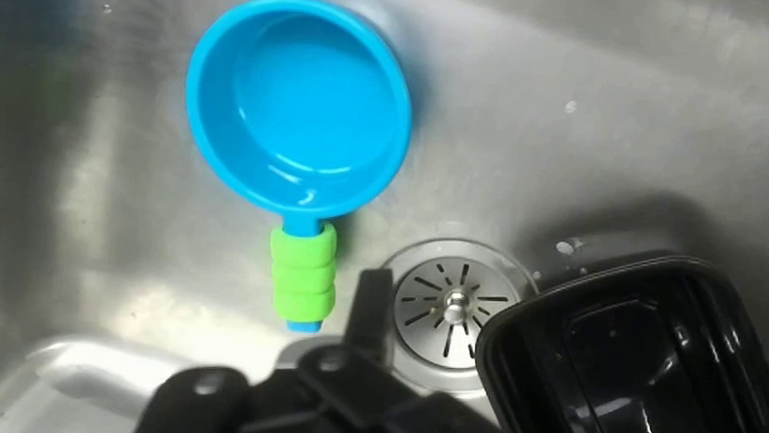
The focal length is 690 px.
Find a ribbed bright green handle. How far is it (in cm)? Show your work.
Position in the image: (303, 274)
Edges: (271, 274), (335, 274)
Size in the image = 335 - 271 = 64 px
Physical size ≈ 3.6 cm
Depth = focal length · physical size / size in the image = 690 · 3.6 / 64 = 38.8 cm
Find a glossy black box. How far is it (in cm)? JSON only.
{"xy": [647, 350], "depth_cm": 42.7}
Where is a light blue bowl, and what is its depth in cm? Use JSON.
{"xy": [312, 91], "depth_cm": 38.9}
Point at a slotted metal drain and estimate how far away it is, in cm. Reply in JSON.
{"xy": [426, 290], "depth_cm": 44.9}
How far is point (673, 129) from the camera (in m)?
0.382
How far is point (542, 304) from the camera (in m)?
0.405
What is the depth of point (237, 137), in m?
0.385
